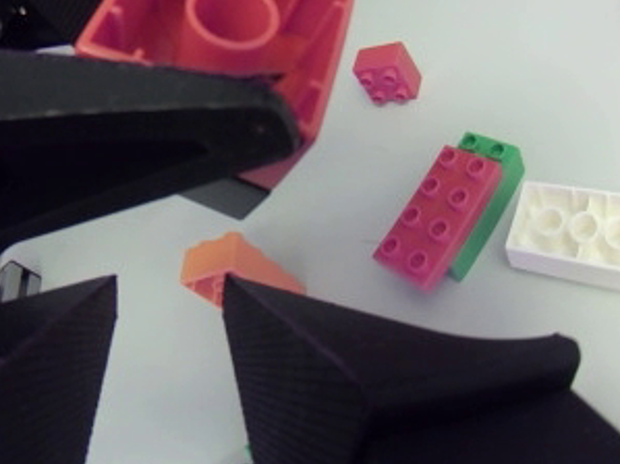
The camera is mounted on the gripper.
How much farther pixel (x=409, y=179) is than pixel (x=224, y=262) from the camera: two inches.
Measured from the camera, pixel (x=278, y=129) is two inches away.
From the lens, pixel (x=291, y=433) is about three inches away.
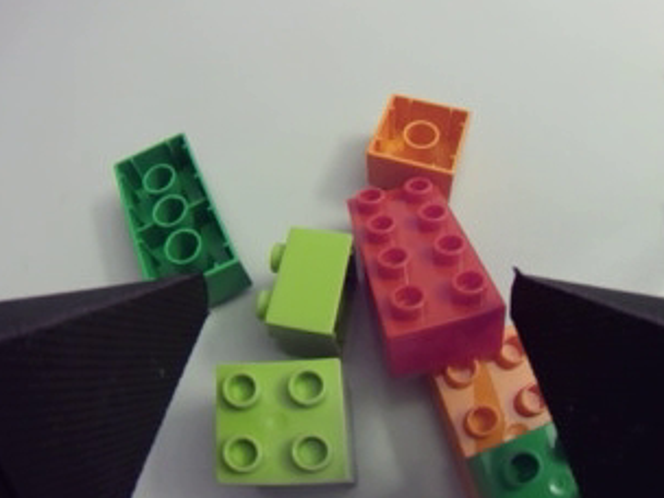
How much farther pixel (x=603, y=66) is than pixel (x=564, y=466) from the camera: four inches.
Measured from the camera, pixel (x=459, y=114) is seven inches away.
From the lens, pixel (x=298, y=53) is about nine inches away.
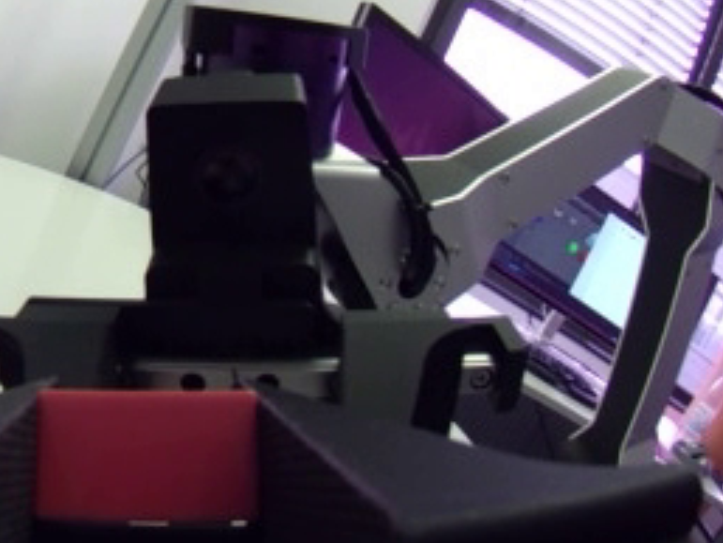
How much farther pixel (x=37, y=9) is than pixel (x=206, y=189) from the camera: twenty-nine inches.
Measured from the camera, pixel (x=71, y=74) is forty-five inches away.
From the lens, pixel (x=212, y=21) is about eight inches away.
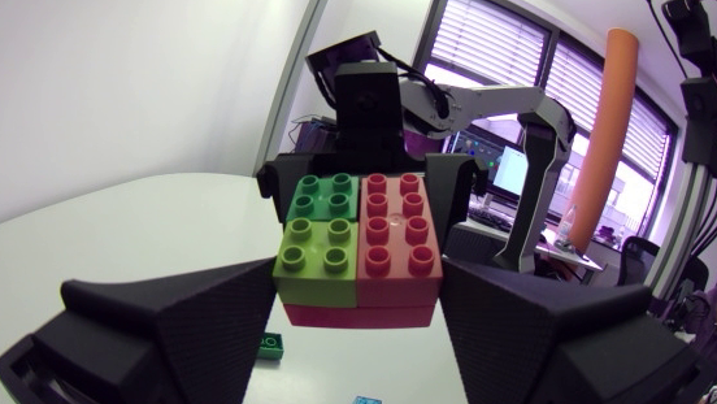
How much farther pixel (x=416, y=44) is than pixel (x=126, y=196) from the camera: fifty-eight inches.
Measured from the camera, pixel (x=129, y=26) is seventeen inches away.
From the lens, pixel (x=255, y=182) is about thirty-seven inches away.
